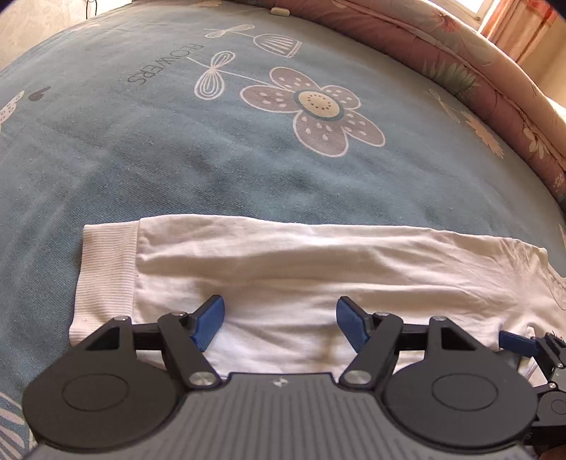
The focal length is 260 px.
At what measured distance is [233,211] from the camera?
7.36 inches

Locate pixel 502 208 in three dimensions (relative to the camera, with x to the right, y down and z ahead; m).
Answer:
(0.357, -0.048, 0.310)

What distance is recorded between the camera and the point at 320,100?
0.290m

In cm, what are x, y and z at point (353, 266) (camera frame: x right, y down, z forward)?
(5.3, 2.1, 18.6)

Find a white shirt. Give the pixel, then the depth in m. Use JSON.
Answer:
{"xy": [300, 276], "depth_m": 0.173}

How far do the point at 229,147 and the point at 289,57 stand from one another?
0.244 metres

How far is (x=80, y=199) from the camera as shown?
15.8 cm

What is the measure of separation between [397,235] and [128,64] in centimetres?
38.9

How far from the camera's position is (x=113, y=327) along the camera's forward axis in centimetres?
8.0

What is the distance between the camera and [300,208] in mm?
203

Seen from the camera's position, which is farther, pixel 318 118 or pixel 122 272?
pixel 318 118

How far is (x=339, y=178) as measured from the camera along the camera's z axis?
9.05 inches

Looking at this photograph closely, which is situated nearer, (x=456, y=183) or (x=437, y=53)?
(x=456, y=183)

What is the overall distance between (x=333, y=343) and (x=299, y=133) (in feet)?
0.647

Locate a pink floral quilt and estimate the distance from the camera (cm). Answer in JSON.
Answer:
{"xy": [460, 60], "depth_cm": 45.8}

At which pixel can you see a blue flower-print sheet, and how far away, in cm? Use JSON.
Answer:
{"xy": [176, 159], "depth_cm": 19.6}

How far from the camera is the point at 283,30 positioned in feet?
1.347

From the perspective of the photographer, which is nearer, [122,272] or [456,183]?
[122,272]

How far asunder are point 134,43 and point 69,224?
1.147 feet

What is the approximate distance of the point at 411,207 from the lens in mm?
239
